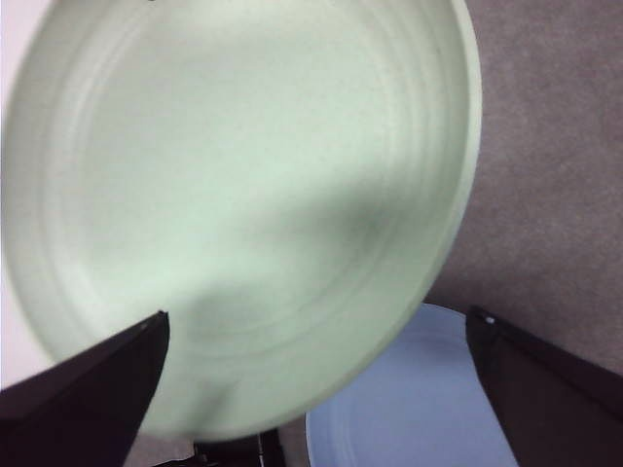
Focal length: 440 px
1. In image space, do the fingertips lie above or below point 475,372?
Above
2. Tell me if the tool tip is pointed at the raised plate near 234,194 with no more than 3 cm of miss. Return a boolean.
False
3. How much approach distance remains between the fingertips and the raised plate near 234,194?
~0.073 m
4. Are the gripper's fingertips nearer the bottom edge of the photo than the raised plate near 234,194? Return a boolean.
True
